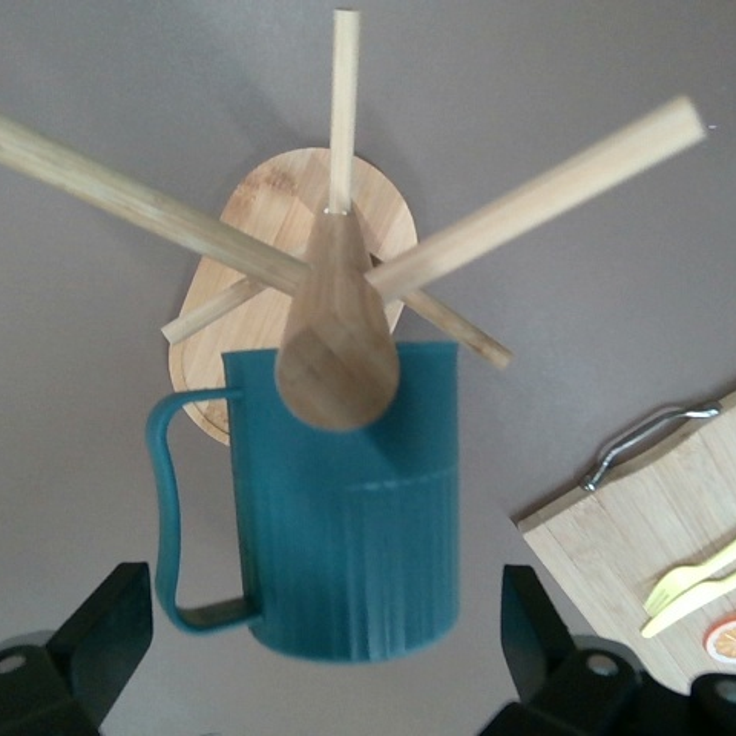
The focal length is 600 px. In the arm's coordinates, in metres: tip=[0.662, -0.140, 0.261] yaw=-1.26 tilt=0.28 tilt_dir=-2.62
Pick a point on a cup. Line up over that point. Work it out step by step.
Cup: at (350, 520)
Where the gripper would land: (326, 591)
Gap right in the picture: about 0.008 m
Gap up in the picture: about 0.021 m
Picture right, in the arm's axes = (cos(yaw), sin(yaw)) = (cos(-1.26), sin(-1.26)) = (0.306, -0.952)
Picture up, in the arm's axes = (-sin(yaw), cos(yaw)) = (0.952, 0.306)
Move = gap right * picture right + gap up * picture up = 0.008 * (0.306, -0.952) + 0.021 * (0.952, 0.306) = (0.022, -0.001) m
New position = tip + move = (0.662, -0.140) + (0.022, -0.001) = (0.684, -0.141) m
Distance to move = sqrt(0.022^2 + (-0.001)^2) = 0.022 m
Lined up already (within 0.02 m)? 0.022 >= 0.02, so no
